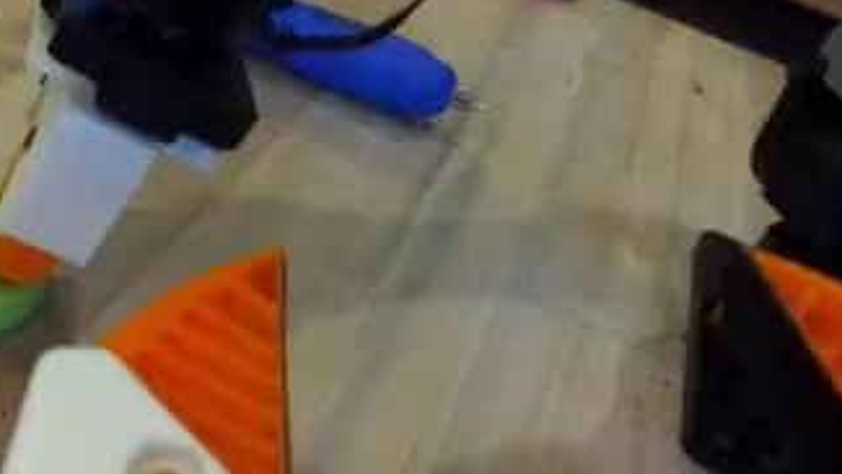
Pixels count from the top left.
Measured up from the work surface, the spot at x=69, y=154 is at 10.6 cm.
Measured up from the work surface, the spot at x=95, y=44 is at 14.4 cm.
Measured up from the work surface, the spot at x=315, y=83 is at 0.0 cm.
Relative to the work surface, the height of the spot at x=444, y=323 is 0.0 cm.
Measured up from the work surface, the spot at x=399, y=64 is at 3.8 cm.
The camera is 27.6 cm above the work surface.
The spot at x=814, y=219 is 10.3 cm above the work surface.
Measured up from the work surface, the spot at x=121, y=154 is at 10.9 cm.
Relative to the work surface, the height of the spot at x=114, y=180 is 9.9 cm.
